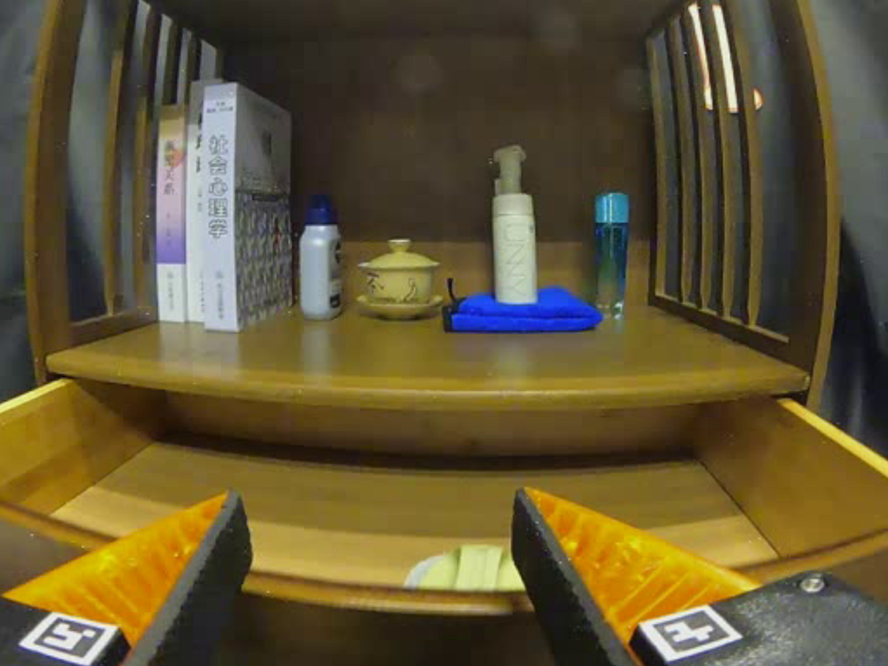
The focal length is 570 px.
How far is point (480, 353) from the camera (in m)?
0.41
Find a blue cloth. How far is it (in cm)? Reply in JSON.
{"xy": [556, 312], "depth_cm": 48.4}
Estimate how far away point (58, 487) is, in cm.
32.6
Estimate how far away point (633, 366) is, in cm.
34.7
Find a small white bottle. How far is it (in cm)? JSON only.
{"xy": [317, 242], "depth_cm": 54.7}
